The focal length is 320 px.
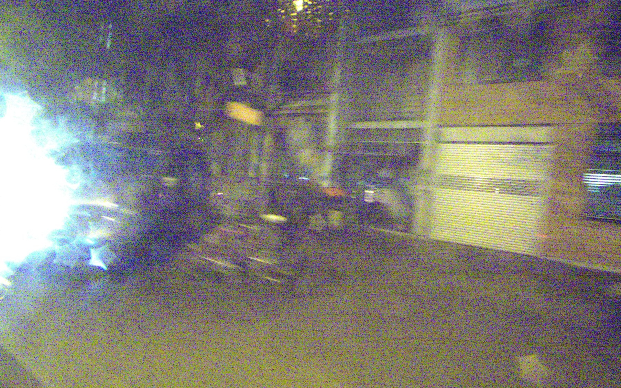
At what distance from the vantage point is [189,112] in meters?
16.5

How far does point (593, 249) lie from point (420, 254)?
189 inches

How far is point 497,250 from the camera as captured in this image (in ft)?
32.2

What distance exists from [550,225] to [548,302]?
4869mm

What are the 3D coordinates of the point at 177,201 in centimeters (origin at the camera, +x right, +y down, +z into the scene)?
(-244, -2, 579)

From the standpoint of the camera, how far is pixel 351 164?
13623 mm

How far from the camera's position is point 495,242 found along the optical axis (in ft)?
32.5

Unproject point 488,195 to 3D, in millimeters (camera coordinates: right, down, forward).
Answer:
(5555, -205, 10035)

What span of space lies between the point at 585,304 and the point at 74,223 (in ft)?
25.7

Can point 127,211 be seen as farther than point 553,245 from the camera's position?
No

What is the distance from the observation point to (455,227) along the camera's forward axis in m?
10.5

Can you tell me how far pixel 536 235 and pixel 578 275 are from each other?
7.04ft

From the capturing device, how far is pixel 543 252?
30.0 ft

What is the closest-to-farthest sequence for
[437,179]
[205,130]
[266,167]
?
1. [437,179]
2. [266,167]
3. [205,130]

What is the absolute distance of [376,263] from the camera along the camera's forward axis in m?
6.91

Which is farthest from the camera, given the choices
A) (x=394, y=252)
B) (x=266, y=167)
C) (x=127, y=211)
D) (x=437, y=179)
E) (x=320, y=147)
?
(x=266, y=167)

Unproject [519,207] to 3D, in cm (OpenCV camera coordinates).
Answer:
(626, 14, 961)

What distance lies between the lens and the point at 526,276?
693 centimetres

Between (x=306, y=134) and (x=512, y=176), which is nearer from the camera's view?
(x=512, y=176)

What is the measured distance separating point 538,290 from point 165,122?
17926 millimetres

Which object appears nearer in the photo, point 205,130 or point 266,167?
point 266,167

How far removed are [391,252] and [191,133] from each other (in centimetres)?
1302

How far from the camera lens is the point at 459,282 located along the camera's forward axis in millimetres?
5932
